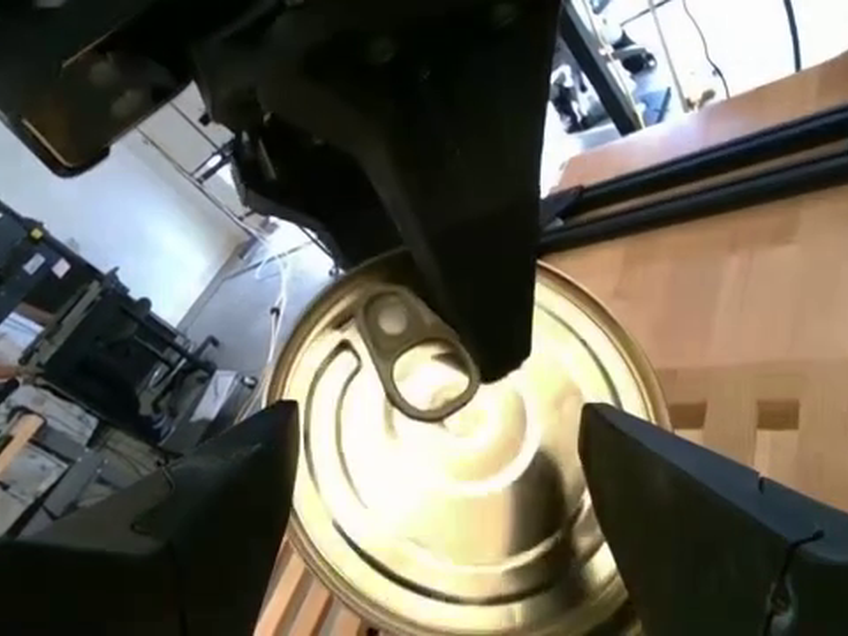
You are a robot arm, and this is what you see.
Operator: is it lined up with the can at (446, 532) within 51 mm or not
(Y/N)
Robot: Y
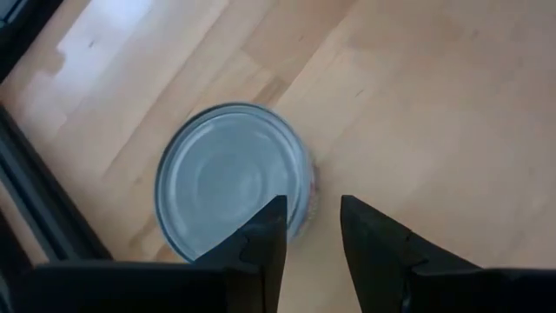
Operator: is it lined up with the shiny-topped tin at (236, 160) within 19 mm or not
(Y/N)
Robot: N
